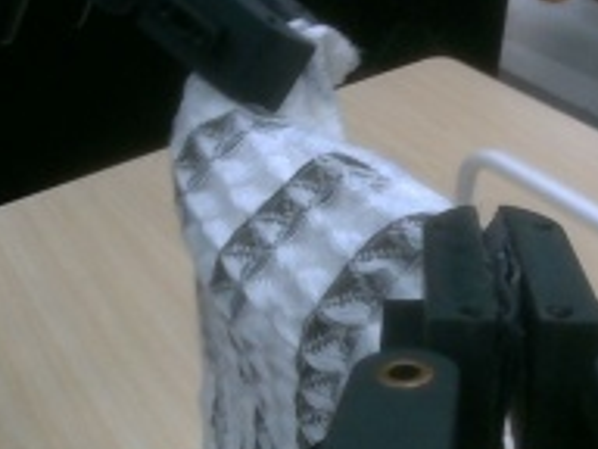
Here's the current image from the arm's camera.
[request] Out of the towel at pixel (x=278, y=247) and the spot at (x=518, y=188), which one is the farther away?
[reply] The spot at (x=518, y=188) lies farther out.
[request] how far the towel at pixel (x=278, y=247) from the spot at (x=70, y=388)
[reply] Around 329 millimeters, point to point.
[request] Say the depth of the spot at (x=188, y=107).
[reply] The spot at (x=188, y=107) sits about 188 millimeters away.
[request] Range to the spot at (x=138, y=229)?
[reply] It's 543 millimeters away.
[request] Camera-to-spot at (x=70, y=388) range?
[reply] 430 millimeters or so.
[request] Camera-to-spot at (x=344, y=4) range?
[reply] That's 1486 millimeters.
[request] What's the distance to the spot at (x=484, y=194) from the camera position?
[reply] About 545 millimeters from the camera.
